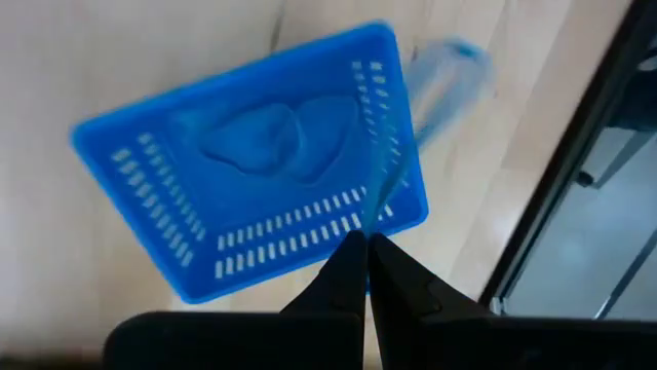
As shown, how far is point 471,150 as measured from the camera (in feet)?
0.886

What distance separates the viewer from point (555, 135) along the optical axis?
0.289 metres

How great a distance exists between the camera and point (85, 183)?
0.652 ft

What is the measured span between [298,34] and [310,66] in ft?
0.068

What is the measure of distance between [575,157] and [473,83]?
0.384 ft

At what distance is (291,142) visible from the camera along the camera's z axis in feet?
0.724

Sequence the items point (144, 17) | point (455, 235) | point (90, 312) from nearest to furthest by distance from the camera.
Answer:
1. point (144, 17)
2. point (90, 312)
3. point (455, 235)

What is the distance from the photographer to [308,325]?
36mm

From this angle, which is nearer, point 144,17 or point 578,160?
point 144,17

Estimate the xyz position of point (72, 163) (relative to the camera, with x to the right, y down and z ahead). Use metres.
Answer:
(-0.151, -0.015, 0.193)

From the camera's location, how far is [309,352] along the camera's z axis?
0.037 meters

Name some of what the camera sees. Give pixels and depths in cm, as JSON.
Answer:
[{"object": "blue basket", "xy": [155, 145], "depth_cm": 19.2}]

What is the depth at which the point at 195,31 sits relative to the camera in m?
0.186

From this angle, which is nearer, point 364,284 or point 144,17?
point 364,284

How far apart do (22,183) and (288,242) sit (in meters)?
0.157

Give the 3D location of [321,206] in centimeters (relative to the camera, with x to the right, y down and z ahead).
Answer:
(-0.6, 1.1, 23.7)

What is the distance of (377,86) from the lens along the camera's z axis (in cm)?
19.6

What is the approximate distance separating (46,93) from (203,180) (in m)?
0.092
